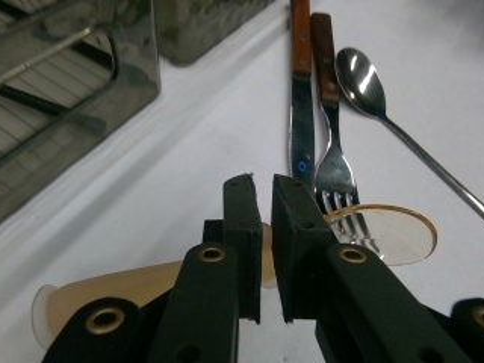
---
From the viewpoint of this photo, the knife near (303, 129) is 0.197 m away.
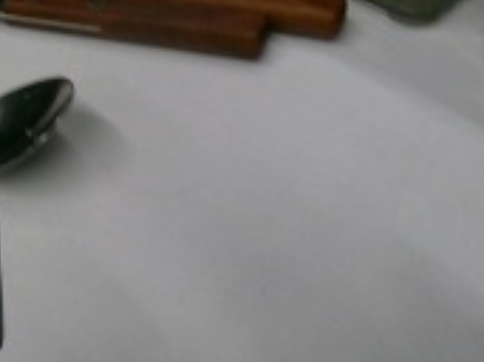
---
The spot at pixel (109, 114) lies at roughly 0.190 m from the camera.
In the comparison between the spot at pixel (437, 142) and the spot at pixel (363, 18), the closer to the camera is the spot at pixel (437, 142).
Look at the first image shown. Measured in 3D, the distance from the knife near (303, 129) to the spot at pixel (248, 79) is 0.055 m.
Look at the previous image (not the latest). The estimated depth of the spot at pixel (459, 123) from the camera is 0.227 m.
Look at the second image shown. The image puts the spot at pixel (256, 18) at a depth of 0.207 m.
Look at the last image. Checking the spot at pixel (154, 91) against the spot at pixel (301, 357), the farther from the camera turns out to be the spot at pixel (154, 91).
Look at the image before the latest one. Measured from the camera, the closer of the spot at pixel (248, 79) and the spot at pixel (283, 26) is the spot at pixel (248, 79).
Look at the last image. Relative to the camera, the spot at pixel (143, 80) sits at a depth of 0.201 m.
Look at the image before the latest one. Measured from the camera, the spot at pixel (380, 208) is 0.180 m away.
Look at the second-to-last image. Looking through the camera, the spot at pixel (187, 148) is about 0.184 m away.
